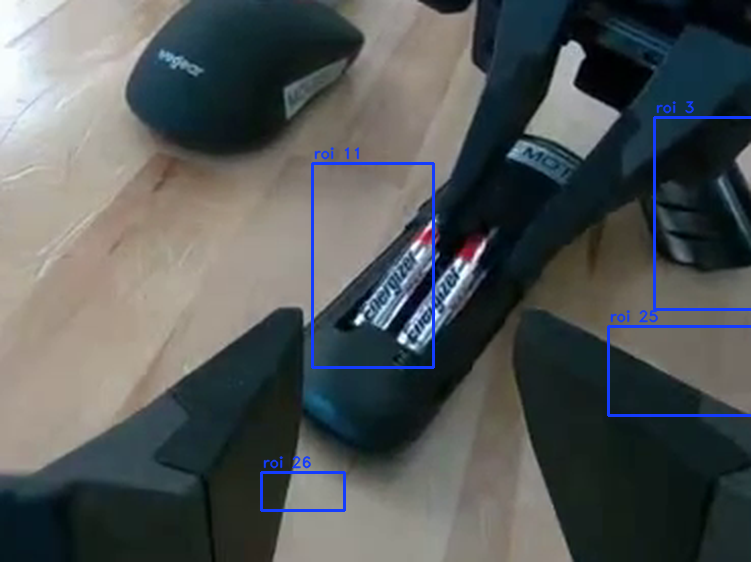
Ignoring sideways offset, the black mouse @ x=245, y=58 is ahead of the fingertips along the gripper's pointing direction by 5.7 inches.
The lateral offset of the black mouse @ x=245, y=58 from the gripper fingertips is 1.8 inches left.
